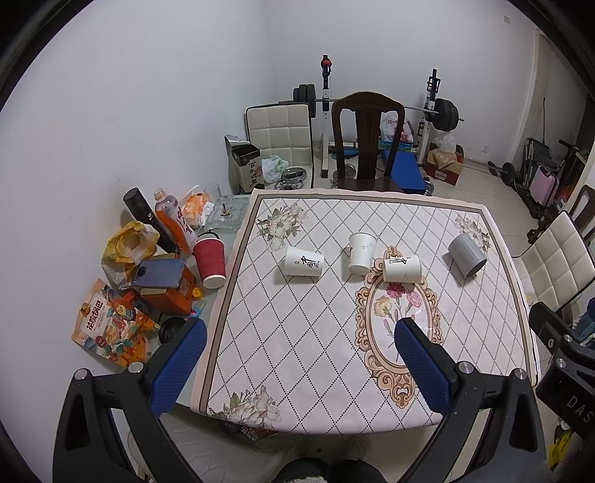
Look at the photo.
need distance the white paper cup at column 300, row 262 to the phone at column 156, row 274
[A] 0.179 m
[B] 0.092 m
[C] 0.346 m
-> [C] 0.346 m
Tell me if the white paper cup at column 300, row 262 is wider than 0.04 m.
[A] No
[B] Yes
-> [B] Yes
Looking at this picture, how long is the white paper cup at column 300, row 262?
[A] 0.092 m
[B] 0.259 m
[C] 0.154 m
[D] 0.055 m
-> [A] 0.092 m
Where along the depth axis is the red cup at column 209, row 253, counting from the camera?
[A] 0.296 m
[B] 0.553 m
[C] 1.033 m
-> [B] 0.553 m
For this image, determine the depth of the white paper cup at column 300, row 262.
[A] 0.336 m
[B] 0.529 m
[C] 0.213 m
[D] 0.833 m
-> [B] 0.529 m
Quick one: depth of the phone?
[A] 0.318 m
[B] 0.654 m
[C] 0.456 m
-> [C] 0.456 m
